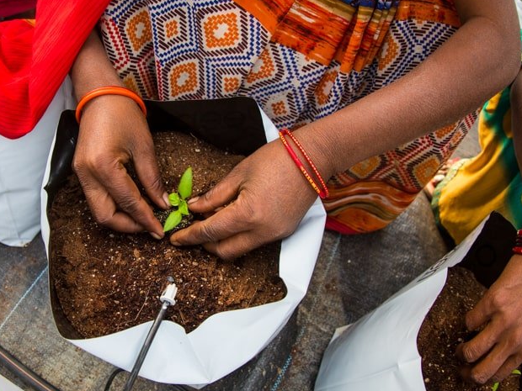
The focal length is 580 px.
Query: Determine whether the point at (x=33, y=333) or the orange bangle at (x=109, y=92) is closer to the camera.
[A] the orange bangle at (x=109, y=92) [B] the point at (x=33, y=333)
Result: A
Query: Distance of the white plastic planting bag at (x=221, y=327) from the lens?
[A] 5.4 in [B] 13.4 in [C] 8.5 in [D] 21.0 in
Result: D
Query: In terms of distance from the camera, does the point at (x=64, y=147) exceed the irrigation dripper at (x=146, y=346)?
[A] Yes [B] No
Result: A
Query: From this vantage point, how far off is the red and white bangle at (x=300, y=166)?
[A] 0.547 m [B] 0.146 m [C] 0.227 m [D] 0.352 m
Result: A
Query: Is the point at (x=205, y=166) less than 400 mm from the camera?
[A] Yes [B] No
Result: B
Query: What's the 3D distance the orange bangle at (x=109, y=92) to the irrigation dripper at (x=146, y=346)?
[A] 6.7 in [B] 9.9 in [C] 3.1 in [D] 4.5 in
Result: B
